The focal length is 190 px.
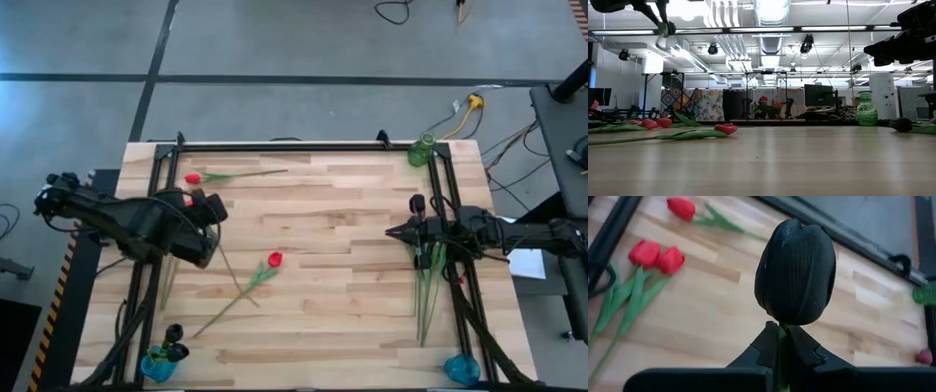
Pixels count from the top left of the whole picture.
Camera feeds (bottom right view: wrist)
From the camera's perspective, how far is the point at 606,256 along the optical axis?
0.886 ft

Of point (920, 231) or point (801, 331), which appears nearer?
point (801, 331)

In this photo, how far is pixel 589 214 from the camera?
27.7cm

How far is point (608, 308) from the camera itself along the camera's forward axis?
261 mm

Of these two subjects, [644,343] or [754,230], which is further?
[754,230]

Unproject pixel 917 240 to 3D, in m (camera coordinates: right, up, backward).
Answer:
(2.183, 0.746, -2.557)

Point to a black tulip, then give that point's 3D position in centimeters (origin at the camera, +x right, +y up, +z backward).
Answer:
(795,272), at (1.4, 0.9, -7.9)

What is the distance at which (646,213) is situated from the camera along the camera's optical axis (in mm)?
322

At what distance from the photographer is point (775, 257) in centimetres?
8.1

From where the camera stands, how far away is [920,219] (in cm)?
273.0

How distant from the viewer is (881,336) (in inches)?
19.63

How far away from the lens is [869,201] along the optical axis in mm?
2275

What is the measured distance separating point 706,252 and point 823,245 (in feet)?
1.003

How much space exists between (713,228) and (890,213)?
9.486 feet

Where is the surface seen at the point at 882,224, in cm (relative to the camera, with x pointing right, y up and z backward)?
(150.1, 86.8, -228.0)

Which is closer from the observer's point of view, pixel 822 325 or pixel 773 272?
pixel 773 272

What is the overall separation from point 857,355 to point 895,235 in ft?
8.430

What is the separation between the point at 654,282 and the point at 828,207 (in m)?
2.032
